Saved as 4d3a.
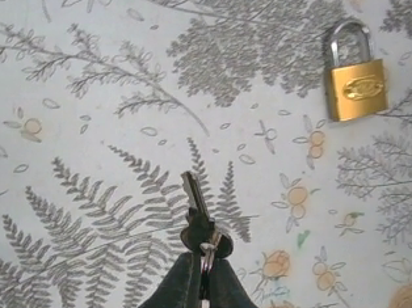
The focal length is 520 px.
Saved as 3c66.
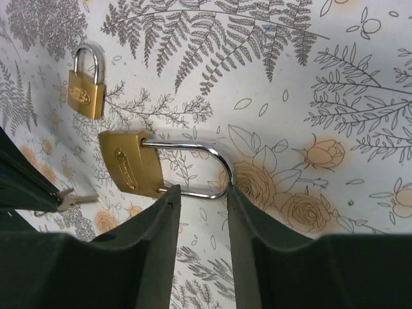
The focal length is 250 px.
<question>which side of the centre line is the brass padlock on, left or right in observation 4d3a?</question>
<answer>right</answer>
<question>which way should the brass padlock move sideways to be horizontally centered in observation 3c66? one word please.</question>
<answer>right</answer>
